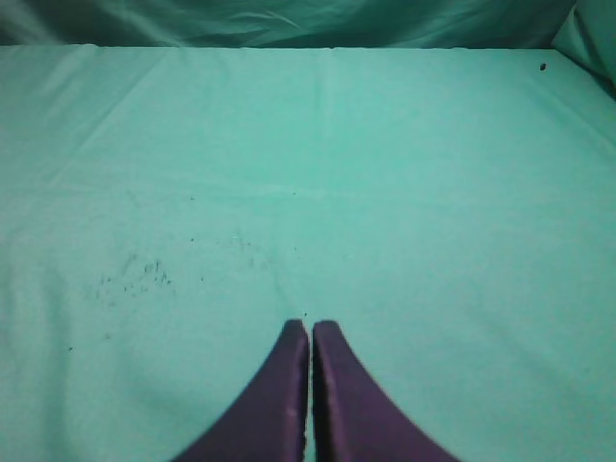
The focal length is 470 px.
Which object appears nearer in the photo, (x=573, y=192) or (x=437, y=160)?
(x=573, y=192)

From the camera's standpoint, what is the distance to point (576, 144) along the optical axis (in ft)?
1.424

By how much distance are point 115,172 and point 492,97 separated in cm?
39.4

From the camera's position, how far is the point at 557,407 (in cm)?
24.0

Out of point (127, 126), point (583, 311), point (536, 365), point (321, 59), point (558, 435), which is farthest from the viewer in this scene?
point (321, 59)

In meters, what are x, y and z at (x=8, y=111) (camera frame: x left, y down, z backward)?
(0.344, -0.117, -0.543)

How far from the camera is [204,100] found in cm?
54.4

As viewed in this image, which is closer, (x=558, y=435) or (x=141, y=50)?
(x=558, y=435)

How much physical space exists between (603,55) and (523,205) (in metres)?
0.281

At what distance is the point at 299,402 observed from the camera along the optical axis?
80 millimetres

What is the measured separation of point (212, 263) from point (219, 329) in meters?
0.060

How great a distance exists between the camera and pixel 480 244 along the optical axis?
0.335 m

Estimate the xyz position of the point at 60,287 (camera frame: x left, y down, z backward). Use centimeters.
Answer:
(16.7, 4.9, -31.8)

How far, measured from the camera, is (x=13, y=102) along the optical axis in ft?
1.843

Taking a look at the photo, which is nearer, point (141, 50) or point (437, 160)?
point (437, 160)

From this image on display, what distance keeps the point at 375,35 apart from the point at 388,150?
297 mm

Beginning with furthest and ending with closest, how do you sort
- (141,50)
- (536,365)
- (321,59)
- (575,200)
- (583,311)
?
(141,50), (321,59), (575,200), (583,311), (536,365)

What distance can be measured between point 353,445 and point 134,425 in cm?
21.1

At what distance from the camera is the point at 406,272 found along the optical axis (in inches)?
12.48

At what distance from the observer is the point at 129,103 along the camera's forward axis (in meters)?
0.546

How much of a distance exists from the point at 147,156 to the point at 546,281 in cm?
35.2

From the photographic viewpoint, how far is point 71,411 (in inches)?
9.72

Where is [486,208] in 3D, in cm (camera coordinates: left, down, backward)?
(-13.7, -0.4, -36.8)
